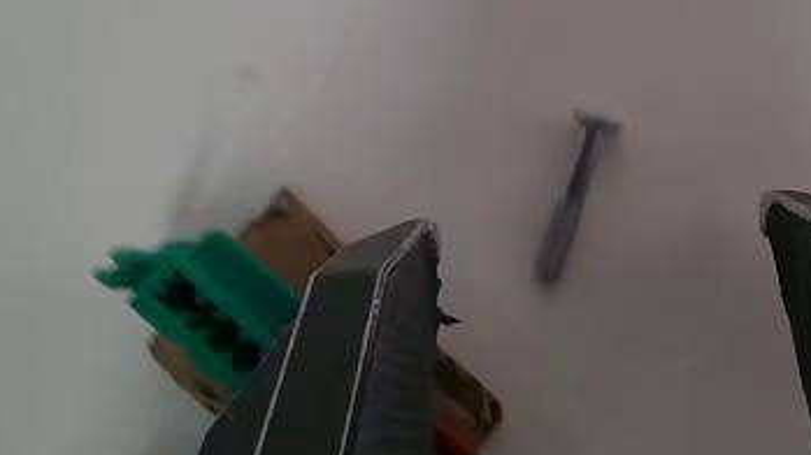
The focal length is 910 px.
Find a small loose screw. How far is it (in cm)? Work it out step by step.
Position in the image: (577, 193)
Endpoints: (535, 277), (600, 116)
Size in the image = sqrt((600 - 535)**2 + (277 - 116)**2) = 174 px
True size ~ 2.0 cm
Distance = focal length * true size / size in the image = 910 * 2.0 / 174 = 10.5 cm
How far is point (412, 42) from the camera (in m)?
0.111
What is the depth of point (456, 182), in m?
0.108
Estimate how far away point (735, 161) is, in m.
0.101
